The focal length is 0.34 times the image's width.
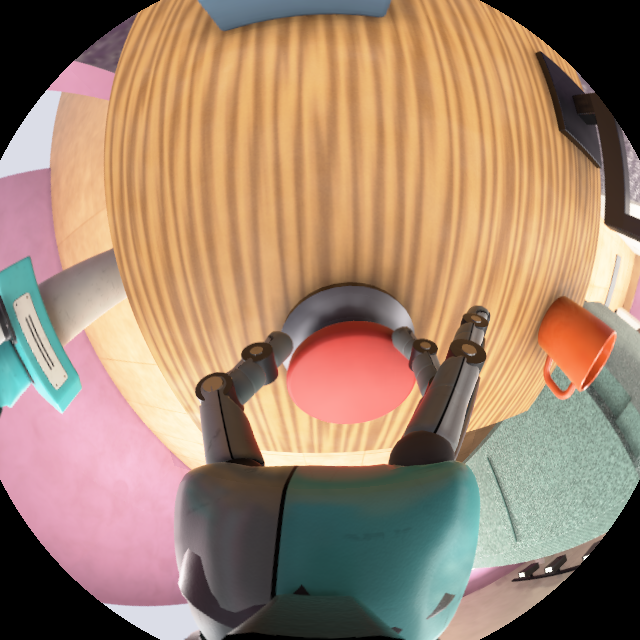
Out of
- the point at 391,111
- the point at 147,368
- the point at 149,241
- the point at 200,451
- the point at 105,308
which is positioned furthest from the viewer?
the point at 200,451

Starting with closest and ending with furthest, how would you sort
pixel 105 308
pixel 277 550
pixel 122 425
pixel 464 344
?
pixel 277 550 → pixel 464 344 → pixel 105 308 → pixel 122 425

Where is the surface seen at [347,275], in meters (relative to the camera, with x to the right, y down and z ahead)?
(0.019, -0.031, 0.149)

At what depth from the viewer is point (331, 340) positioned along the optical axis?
117mm

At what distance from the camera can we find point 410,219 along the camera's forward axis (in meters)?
0.127

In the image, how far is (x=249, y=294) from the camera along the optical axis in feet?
0.516

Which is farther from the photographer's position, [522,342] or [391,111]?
[522,342]

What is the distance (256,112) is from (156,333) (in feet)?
0.711

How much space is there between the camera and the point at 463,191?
11.3 centimetres

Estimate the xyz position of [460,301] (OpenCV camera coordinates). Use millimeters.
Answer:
(119, -16, 156)

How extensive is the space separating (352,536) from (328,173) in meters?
0.156

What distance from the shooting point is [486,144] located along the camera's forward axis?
0.292 ft

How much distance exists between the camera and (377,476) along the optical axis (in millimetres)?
31

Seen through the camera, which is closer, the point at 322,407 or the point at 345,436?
the point at 322,407

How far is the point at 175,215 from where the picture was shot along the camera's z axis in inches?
4.92

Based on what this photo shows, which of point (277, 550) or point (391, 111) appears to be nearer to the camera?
point (277, 550)

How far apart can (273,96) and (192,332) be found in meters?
0.204

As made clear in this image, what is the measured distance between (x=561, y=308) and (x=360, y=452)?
2.108 metres

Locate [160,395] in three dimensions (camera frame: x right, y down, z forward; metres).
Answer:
(-1.449, 0.686, 1.499)

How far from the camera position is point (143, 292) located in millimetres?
156

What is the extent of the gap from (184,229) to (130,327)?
1640 millimetres

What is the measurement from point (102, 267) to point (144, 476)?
9.583ft

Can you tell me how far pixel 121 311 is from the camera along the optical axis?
108.2 centimetres
